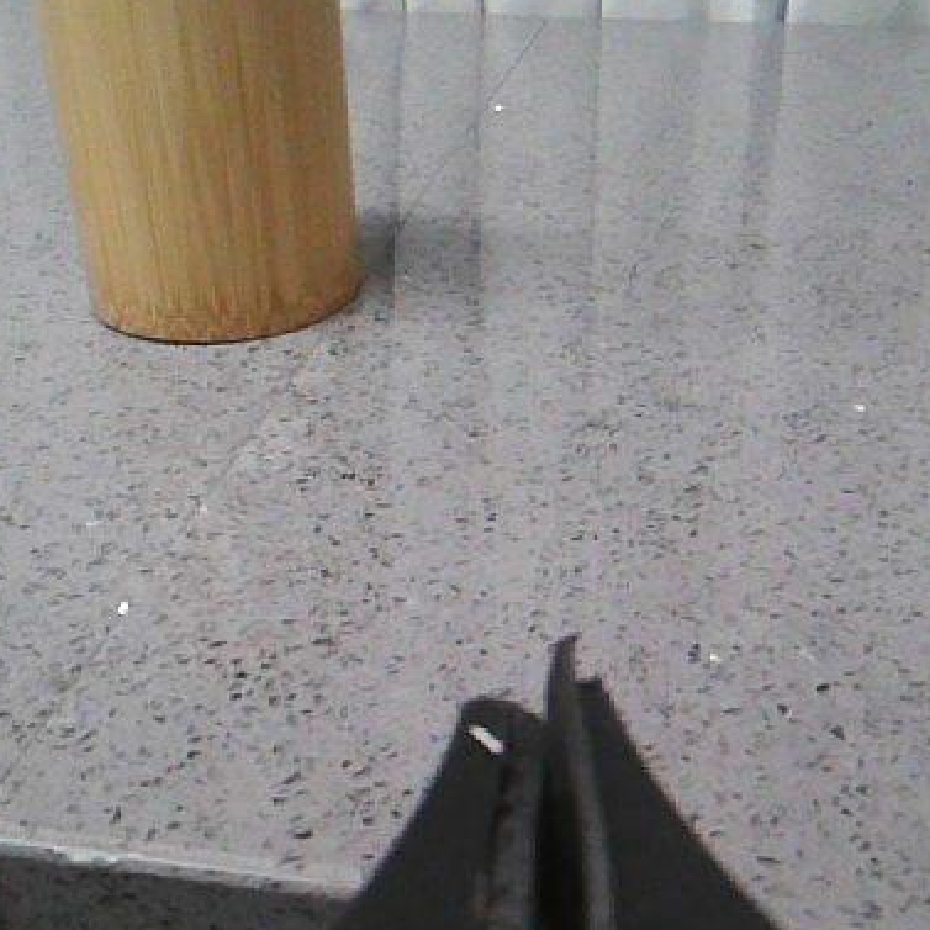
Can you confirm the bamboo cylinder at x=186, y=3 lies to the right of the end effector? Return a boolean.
false
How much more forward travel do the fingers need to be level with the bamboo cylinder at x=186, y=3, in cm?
21.6
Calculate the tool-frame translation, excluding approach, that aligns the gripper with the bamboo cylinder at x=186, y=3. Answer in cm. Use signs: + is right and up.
-8.4, 6.9
